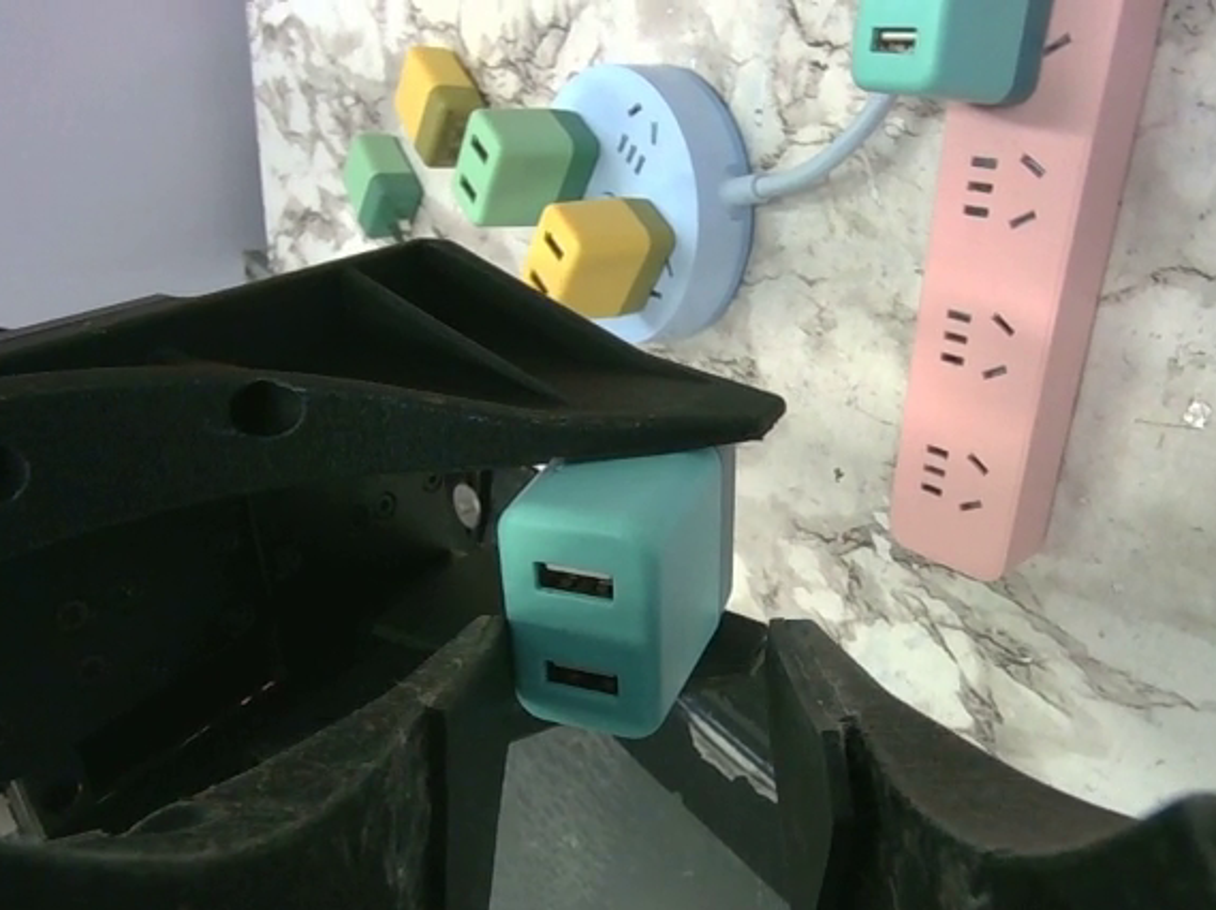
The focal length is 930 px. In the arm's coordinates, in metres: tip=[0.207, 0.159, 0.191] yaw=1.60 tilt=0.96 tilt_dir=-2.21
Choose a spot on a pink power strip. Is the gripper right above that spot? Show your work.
Pink power strip: at (1016, 321)
Where the gripper would land: (687, 616)
Offset right in the image ≈ -0.025 m (measured in the arm's xy plane; from this camera angle, the point appears right of the landing spot)
Offset up in the image ≈ 0.032 m
Image right, in the arm's axes = (cos(yaw), sin(yaw)) = (cos(1.60), sin(1.60)) = (-0.029, 1.000)
Image up, in the arm's axes = (-sin(yaw), cos(yaw)) = (-1.000, -0.029)
Move = offset right × image right + offset up × image up = -0.025 × (-0.029, 1.000) + 0.032 × (-1.000, -0.029) = (-0.031, -0.026) m
Goal = tip + move = (0.207, 0.159) + (-0.031, -0.026) = (0.176, 0.133) m
Distance to move = √((-0.031)² + (-0.026)²) = 0.040 m
Lined up (within 0.02 m)? 0.040 ≥ 0.02, so no
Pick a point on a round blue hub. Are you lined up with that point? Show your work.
Round blue hub: at (674, 193)
Where the gripper would land: (687, 616)
Offset right in the image ≈ -0.164 m
Offset up in the image ≈ 0.065 m
Image right, in the arm's axes = (cos(yaw), sin(yaw)) = (cos(1.60), sin(1.60)) = (-0.029, 1.000)
Image up, in the arm's axes = (-sin(yaw), cos(yaw)) = (-1.000, -0.029)
Move = offset right × image right + offset up × image up = -0.164 × (-0.029, 1.000) + 0.065 × (-1.000, -0.029) = (-0.060, -0.166) m
Goal = tip + move = (0.207, 0.159) + (-0.060, -0.166) = (0.147, -0.007) m
Distance to move = √((-0.060)² + (-0.166)²) = 0.177 m
Lined up (within 0.02 m)? 0.177 ≥ 0.02, so no
